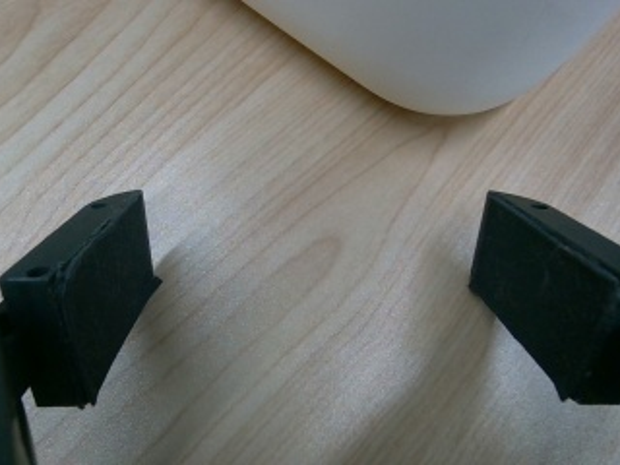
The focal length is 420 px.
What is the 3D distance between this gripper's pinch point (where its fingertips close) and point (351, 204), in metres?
0.015

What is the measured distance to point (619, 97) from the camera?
0.136 metres

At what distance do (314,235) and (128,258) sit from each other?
0.157 ft

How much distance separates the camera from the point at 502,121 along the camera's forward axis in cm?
13.0

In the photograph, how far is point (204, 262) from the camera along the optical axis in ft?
0.345

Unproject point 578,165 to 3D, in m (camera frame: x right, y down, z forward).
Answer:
(0.077, -0.019, 0.125)

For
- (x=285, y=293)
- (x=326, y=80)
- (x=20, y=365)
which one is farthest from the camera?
(x=326, y=80)

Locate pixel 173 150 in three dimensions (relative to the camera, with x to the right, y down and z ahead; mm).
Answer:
(-39, -23, 117)

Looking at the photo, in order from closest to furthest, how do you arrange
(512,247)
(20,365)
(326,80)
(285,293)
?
(20,365), (512,247), (285,293), (326,80)

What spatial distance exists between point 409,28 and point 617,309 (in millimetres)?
73

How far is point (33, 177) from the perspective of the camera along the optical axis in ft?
0.364

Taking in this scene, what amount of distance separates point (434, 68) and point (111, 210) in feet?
0.272

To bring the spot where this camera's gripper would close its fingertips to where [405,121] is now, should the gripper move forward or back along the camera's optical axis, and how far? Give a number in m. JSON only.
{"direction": "forward", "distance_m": 0.020}

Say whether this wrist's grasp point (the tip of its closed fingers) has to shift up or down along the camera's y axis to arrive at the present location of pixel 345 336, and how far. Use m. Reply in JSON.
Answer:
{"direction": "down", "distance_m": 0.029}

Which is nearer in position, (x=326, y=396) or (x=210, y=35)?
(x=326, y=396)

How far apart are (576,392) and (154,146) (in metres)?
0.111

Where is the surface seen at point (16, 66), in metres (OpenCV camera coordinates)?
(-0.091, -0.052, 0.125)

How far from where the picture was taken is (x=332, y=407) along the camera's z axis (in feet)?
0.310

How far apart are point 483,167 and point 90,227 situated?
0.339ft

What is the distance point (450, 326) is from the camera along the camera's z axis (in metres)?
0.104

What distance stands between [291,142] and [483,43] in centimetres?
5.4

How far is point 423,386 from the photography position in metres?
0.098

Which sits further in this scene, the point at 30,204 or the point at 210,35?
the point at 210,35

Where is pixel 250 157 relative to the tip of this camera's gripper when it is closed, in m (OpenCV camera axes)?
(-0.016, -0.017, 0.010)

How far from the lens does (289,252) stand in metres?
0.108

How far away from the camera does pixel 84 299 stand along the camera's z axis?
0.064 metres

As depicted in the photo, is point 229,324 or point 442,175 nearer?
point 229,324
